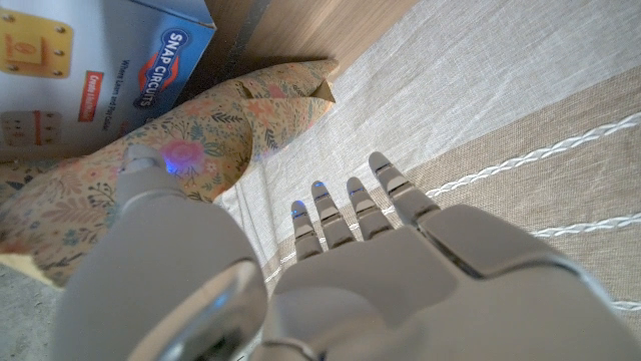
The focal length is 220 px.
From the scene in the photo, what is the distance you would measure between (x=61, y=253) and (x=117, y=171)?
44 millimetres

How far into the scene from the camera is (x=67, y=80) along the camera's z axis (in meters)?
0.13

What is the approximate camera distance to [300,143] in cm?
60.3

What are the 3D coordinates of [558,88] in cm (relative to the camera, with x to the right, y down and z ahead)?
(31.6, -11.7, 29.1)

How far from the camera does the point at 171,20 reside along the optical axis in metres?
0.13

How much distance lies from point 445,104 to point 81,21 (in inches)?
16.87

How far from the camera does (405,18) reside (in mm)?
382

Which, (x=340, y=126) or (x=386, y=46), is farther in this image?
(x=340, y=126)

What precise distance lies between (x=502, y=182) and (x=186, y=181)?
430 millimetres

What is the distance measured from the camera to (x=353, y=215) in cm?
55.6

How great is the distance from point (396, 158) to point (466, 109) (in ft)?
0.45

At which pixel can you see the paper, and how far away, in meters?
[189, 150], 0.144 meters

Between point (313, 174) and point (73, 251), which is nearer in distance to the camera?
point (73, 251)

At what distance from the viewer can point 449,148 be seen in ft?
1.27

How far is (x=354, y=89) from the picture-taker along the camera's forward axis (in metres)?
0.47

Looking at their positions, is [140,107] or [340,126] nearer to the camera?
[140,107]

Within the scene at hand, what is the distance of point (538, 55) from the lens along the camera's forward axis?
0.966 ft

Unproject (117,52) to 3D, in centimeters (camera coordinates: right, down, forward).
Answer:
(-11.7, -7.2, 13.1)
